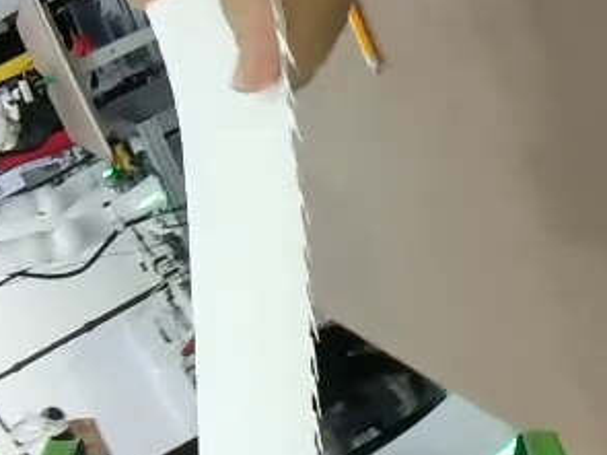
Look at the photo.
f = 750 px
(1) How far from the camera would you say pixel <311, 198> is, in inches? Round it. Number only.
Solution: 27
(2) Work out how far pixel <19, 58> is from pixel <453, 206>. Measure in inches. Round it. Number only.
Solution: 154
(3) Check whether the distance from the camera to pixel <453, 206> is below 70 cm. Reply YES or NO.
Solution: YES
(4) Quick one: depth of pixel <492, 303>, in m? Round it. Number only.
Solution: 0.47
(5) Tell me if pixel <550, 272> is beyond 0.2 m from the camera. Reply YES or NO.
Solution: YES
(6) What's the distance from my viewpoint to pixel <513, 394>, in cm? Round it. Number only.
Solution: 51
